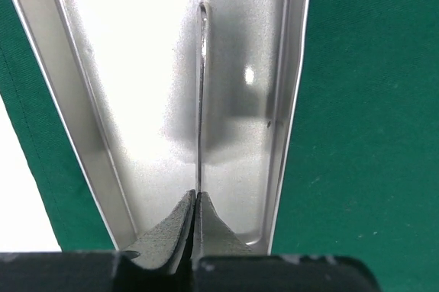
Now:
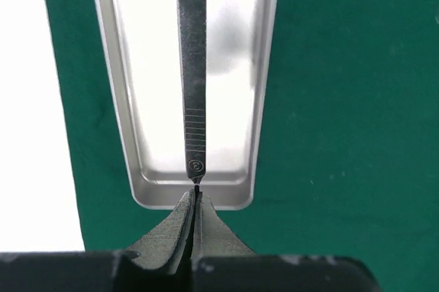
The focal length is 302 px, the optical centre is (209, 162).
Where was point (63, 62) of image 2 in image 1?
[27, 135]
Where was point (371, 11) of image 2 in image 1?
[430, 62]
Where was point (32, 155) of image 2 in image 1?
[9, 223]
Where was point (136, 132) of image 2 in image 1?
[126, 200]
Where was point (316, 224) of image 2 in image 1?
hidden
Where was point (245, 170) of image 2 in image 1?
[259, 231]
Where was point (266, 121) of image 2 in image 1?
[284, 186]
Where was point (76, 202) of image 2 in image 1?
hidden
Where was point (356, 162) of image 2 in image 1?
[392, 222]
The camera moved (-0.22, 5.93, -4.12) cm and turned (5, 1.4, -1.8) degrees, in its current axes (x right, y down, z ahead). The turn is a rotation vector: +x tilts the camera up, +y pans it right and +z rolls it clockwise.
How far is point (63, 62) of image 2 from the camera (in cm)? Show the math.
Match in image 1: (27, 135)
Lens distortion: small
With the camera's turn undone = (27, 135) rotated by (-5, -1.4, 1.8) degrees = (18, 155)
Shift in y = 155 - 62 = 93 px
Pixels from centre = 155 - 162 = -7 px
Depth = (focal length * move down - pixels from centre * move ahead) / shift = (302 * 5.93 - (-7) * (-4.12)) / 93 = (1790.86 - 28.84) / 93 = 1762.02 / 93 = 18.9 cm
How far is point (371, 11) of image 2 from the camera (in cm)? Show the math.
Match in image 1: (430, 62)
Lens distortion: too large to triangulate
Depth ~ 17.3 cm
